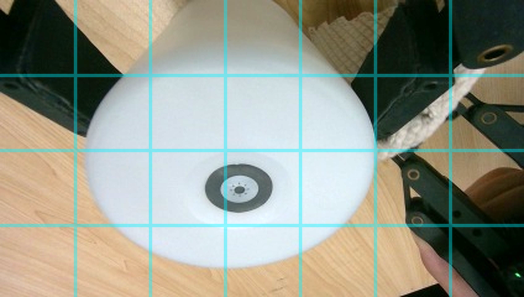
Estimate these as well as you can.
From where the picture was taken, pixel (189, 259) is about 8.5 centimetres away.
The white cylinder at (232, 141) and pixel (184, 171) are 1.5 centimetres apart.
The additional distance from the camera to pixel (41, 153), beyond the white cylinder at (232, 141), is 13.9 centimetres.
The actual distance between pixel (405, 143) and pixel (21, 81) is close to 12.7 centimetres.
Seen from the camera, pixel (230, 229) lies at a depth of 8.0 centimetres.
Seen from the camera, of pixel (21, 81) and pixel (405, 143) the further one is pixel (405, 143).
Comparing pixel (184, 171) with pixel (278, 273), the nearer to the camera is pixel (184, 171).
